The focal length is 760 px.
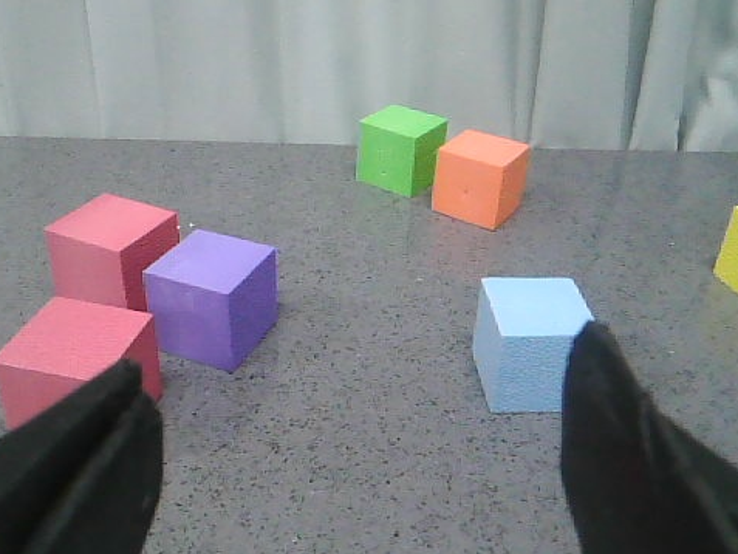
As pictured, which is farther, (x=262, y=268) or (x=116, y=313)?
(x=262, y=268)

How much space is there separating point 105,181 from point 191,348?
28.2 centimetres

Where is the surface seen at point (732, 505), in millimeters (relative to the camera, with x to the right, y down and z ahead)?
(37, 23, 78)

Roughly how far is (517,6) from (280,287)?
38.1cm

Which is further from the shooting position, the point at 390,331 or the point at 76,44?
the point at 76,44

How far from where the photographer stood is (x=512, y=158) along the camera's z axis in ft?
2.067

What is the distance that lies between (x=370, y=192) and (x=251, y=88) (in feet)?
0.577

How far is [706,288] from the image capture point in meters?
0.583

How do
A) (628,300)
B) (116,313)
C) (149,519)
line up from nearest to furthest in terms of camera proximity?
(149,519)
(116,313)
(628,300)

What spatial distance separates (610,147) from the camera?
806 mm

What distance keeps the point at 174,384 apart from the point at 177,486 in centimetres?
8.1

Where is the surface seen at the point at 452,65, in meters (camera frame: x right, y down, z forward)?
(0.084, -0.212, 0.755)

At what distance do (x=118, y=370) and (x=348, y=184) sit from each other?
0.620 meters

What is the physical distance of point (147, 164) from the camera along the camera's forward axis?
73.2 centimetres

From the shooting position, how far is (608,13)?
0.720 metres

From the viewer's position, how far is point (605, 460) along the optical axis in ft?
0.327

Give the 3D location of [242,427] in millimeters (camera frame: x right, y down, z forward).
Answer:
(-73, 87, 444)

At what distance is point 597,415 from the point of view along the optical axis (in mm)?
101

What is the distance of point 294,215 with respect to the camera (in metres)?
0.657

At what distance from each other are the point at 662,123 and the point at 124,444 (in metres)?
0.798

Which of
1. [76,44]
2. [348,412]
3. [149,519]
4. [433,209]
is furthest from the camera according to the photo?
[76,44]

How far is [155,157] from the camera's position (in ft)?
2.460
